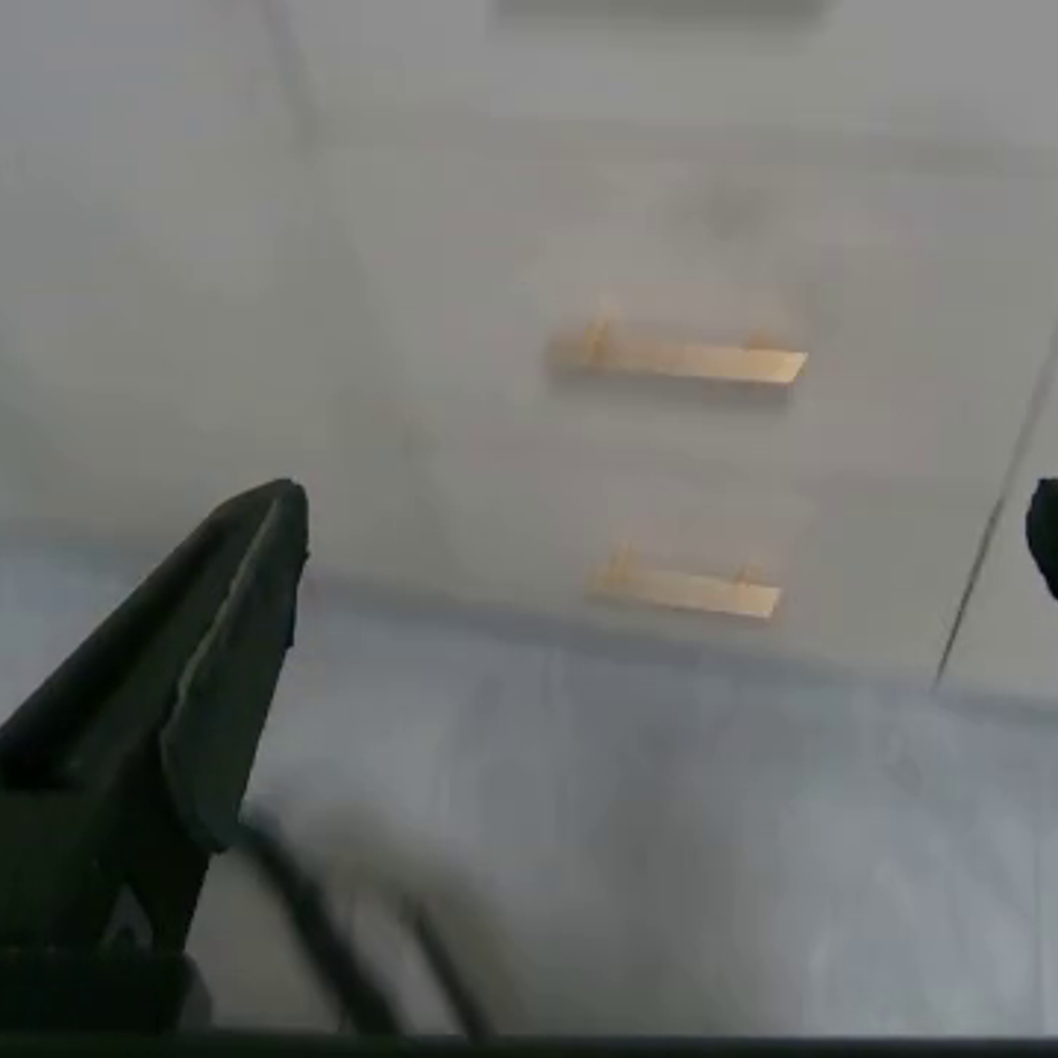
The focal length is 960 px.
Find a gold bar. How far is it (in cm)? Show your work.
Location: (671, 589)
Opposite edges: (593, 573), (776, 600)
Size in pixels = √((776 − 593)² + (600 − 573)²) = 185 px
Physical size ≈ 15.3 cm
Depth = focal length × physical size / size in pixels = 960 × 15.3 / 185 = 79.4 cm
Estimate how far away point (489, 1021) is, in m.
0.740
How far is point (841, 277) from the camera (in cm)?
51.2
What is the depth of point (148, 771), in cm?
10.0
